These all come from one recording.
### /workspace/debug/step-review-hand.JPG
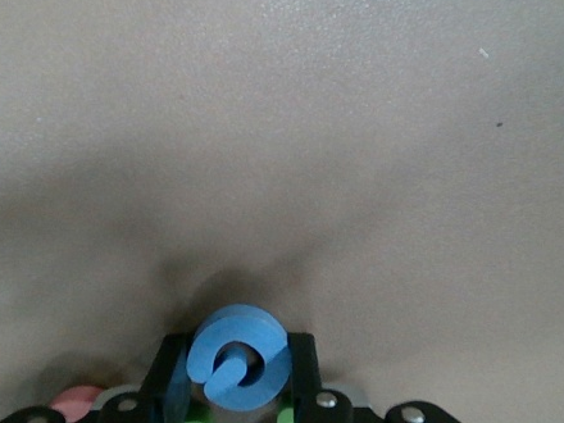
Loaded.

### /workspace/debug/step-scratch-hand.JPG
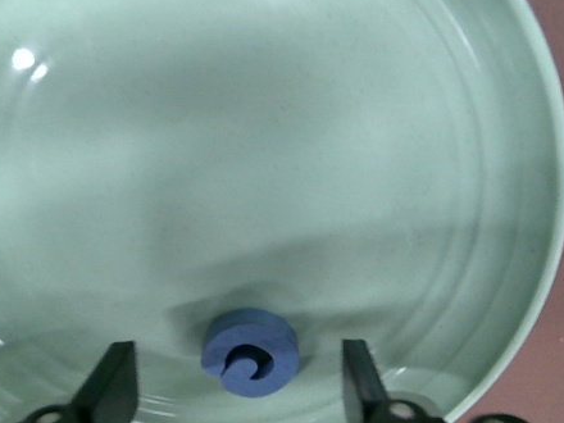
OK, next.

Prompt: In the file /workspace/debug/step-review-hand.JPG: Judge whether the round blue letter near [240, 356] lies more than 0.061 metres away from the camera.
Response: yes

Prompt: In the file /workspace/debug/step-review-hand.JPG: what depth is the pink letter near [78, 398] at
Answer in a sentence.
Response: Its depth is about 0.157 metres.

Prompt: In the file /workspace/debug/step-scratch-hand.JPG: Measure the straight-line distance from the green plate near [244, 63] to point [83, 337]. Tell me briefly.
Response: Around 0.107 metres, point to point.

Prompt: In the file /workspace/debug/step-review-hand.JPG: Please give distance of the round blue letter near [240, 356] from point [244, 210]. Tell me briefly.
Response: Around 0.044 metres.

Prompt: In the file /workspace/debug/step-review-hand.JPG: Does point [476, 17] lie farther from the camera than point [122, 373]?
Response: no

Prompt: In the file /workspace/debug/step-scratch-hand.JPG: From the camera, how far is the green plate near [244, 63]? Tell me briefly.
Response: 0.134 metres.

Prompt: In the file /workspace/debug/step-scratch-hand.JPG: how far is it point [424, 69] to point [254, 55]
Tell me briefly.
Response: Straight line: 0.046 metres.

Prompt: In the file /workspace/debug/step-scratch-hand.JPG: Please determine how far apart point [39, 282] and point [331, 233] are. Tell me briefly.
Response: 0.096 metres

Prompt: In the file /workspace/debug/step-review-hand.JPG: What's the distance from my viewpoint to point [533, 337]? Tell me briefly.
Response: 0.164 metres or so.

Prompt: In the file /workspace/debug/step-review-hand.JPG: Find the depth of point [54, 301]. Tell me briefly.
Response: 0.155 metres.

